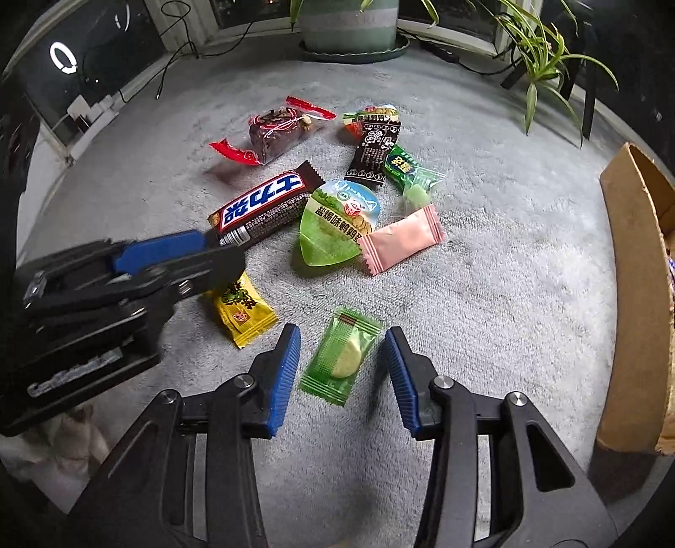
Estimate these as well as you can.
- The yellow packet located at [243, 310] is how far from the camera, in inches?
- I'd estimate 5.1 inches.
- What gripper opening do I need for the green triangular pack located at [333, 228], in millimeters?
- I'd say 35 millimeters.
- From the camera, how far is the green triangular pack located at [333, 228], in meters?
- About 0.134 meters.
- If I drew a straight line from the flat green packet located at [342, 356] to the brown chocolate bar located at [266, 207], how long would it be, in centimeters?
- ~9.1 centimeters
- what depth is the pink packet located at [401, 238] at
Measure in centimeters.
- Roughly 13.7 centimeters.
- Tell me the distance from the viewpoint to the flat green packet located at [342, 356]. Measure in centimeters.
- I'd say 12.4 centimeters.
